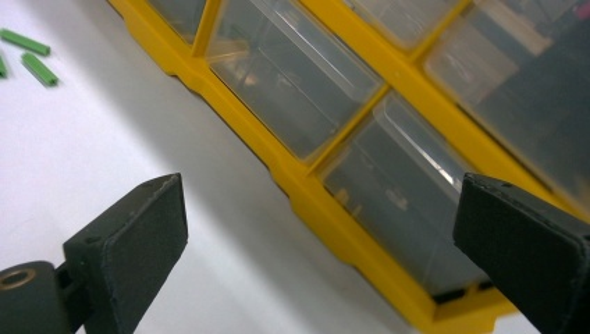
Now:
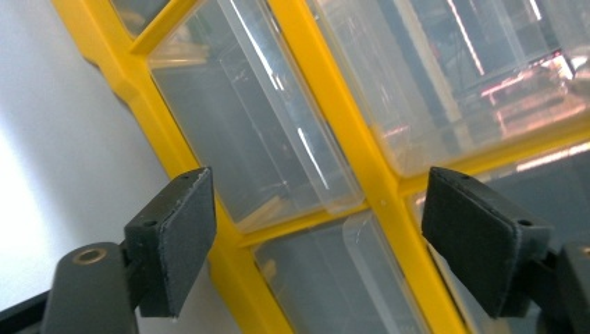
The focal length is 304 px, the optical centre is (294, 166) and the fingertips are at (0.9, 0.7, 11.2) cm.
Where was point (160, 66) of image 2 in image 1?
[214, 57]
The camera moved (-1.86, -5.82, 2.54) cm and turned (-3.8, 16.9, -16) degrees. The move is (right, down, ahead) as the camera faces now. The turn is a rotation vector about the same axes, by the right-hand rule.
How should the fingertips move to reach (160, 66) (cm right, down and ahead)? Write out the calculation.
In image 1: (214, 57)
Lens distortion: small
Corrected for the turn = (214, 57) rotated by (3.8, -16.9, 16) degrees = (148, -15)
Disparity in y = -15 - 66 = -81 px
Pixels from centre = -15 - 166 = -181 px
Depth = (focal length · move down - pixels from centre · move ahead) / disparity = (304 · (-5.82) - (-181) · 2.54) / (-81) = (-1769.28 - (-459.74)) / (-81) = -1309.54 / (-81) = 16.2 cm
Right of the camera = (x - centre x) · depth / focal length = (160 - 294) · 16.2 / 304 = -7.1 cm
Down from the camera = (y - centre y) · depth / focal length = (66 - 166) · 16.2 / 304 = -5.3 cm
Offset = (right, down, depth) - fingertips = (-7.1, -5.3, 16.2) - (0.9, 0.7, 11.2) = (-8.0, -6.0, 5.0) cm
Would the fingertips close on that exact spot? no
